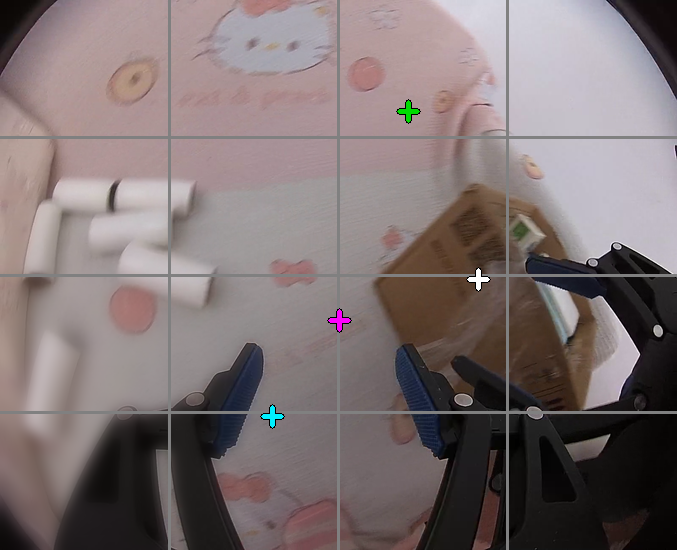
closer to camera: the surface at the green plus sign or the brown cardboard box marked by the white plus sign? The brown cardboard box marked by the white plus sign
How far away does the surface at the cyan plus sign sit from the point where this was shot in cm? 23.1 cm
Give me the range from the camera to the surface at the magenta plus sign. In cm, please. 31.8 cm
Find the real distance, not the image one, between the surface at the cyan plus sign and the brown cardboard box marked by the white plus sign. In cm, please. 24.3 cm
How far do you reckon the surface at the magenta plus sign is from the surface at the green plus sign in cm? 41.0 cm
